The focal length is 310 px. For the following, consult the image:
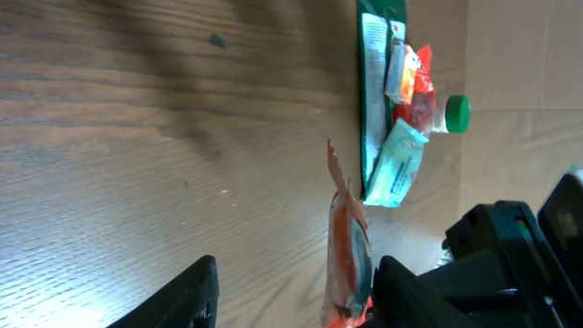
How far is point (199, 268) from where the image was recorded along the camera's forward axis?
0.085 m

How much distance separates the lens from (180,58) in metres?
0.232

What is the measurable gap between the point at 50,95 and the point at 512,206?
0.852ft

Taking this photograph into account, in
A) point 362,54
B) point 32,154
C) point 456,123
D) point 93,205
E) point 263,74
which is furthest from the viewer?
point 456,123

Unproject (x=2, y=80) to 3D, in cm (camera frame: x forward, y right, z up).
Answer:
(16.1, -15.2, 4.4)

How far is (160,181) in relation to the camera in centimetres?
23.1

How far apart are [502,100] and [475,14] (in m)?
0.230

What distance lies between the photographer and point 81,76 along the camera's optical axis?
18.6 cm

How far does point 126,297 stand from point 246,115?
17.2 centimetres

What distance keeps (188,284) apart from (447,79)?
788 millimetres

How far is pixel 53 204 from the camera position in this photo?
18.3 centimetres

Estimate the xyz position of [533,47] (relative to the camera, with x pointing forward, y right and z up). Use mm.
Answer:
(716, 571, 276)

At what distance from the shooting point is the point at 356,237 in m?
0.102

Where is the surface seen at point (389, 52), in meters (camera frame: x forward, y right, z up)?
(0.451, 0.145, 0.164)

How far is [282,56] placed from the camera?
1.018 ft

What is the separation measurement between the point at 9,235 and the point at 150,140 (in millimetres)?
94

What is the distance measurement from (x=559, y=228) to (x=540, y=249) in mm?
21

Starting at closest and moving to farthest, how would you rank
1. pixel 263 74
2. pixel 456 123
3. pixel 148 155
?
pixel 148 155, pixel 263 74, pixel 456 123

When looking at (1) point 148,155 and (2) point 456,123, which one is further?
(2) point 456,123

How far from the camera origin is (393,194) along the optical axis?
46.2cm

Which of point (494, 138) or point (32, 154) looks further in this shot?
point (494, 138)

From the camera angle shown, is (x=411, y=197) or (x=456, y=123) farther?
(x=411, y=197)

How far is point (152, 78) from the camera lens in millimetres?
218
